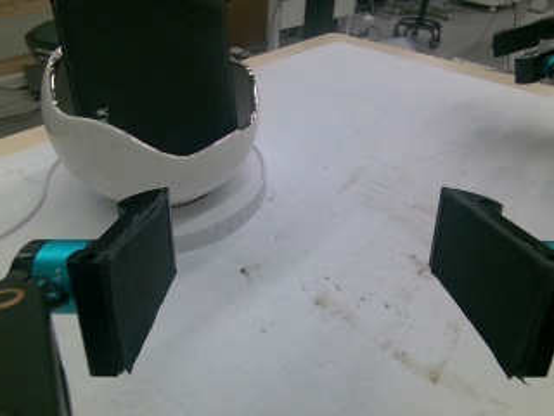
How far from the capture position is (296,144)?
1.201 ft

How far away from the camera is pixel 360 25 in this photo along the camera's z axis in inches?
123.65

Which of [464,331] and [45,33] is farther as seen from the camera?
[45,33]

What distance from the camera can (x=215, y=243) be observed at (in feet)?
0.849

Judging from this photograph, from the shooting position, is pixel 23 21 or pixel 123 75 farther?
pixel 23 21

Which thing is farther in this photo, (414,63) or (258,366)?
(414,63)

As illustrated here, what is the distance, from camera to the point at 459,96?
0.486m

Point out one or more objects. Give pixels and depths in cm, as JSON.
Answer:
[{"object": "black slab", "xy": [146, 73], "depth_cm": 22.6}, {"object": "white bowl", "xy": [127, 165], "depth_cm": 20.9}]

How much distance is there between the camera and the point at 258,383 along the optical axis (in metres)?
0.186

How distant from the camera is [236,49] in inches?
105.20

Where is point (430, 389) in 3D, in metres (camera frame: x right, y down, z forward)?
(0.076, 0.091, 0.188)

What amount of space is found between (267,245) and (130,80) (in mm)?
136

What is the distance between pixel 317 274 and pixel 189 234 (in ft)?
0.287

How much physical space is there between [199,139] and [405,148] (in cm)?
21.9

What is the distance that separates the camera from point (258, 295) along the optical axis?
0.227m

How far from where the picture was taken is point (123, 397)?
6.98 inches

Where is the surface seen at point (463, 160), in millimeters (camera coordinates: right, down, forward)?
(177, -46, 361)

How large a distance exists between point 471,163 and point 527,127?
12.8cm
